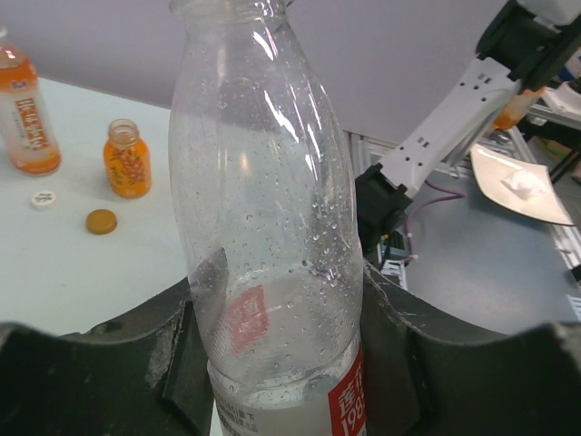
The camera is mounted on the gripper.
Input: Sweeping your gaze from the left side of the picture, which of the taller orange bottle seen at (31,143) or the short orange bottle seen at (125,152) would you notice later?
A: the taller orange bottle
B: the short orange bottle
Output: B
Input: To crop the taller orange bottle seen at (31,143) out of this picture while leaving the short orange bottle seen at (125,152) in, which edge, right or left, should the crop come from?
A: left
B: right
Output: A
